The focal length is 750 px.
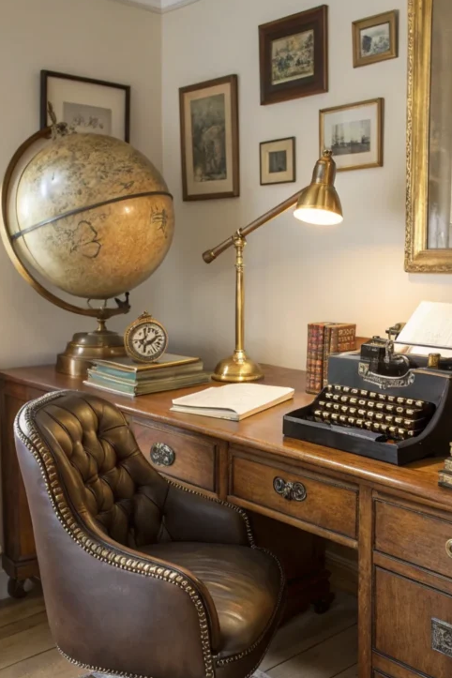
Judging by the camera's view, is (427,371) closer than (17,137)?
Yes

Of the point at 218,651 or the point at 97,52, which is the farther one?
the point at 97,52

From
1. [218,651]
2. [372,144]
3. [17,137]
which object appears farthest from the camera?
[17,137]

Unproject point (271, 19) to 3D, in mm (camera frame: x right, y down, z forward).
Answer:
(182, -1268, 3032)

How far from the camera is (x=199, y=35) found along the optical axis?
11.1 feet

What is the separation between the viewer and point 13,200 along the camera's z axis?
2.90 m

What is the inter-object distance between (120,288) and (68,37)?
1181mm

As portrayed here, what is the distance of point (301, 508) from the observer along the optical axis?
77.0 inches

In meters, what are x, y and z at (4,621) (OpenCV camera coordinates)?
(-0.89, 1.14, 3.02)

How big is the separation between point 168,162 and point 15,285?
956 mm

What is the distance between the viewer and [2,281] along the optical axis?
315 cm

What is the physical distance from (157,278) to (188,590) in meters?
2.19

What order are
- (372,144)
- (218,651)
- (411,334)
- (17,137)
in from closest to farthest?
(218,651)
(411,334)
(372,144)
(17,137)

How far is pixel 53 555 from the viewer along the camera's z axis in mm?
1832

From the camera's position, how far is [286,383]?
272 cm

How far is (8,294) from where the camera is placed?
3.18 metres

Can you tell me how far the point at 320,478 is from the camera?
189 cm

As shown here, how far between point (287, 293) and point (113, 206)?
2.63 feet

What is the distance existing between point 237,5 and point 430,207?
4.35 ft

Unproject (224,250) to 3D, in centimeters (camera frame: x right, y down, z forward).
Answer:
(0, -36, 308)

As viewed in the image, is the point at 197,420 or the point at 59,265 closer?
the point at 197,420

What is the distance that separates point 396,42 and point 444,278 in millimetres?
825

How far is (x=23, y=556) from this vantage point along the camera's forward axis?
3.12 meters
